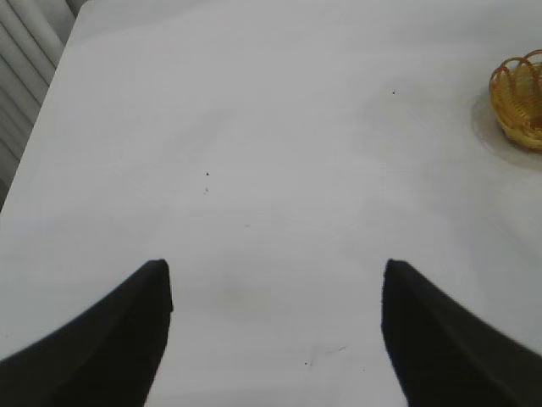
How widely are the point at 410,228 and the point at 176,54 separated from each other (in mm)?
352

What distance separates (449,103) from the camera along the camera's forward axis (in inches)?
18.56

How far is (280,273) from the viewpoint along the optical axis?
37.0 centimetres

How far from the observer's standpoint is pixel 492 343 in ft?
0.264

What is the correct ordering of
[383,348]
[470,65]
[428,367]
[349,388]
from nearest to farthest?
[428,367]
[383,348]
[349,388]
[470,65]

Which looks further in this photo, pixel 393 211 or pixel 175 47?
pixel 175 47

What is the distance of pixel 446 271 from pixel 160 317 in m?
0.311

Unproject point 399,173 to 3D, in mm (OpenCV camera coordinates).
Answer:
(118, -18, 423)

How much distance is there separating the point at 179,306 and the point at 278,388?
233mm

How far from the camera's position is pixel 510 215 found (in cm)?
38.9

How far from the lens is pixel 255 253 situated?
38.2 centimetres

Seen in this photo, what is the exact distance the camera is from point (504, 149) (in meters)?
0.431

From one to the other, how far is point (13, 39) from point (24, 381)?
669mm

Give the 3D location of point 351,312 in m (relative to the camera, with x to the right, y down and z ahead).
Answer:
(0.060, 0.096, 0.348)

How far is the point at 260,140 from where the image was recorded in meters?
0.456

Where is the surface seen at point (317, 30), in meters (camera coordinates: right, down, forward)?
(0.052, -0.206, 0.557)

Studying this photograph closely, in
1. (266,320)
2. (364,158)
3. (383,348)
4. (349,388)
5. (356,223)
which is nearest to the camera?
(383,348)

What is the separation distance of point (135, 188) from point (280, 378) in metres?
0.224

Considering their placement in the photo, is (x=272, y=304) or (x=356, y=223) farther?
(x=356, y=223)

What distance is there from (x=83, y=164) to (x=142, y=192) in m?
0.077

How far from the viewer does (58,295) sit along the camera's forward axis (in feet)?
1.209

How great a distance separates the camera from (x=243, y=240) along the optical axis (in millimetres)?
390

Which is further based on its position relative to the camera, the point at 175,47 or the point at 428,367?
the point at 175,47
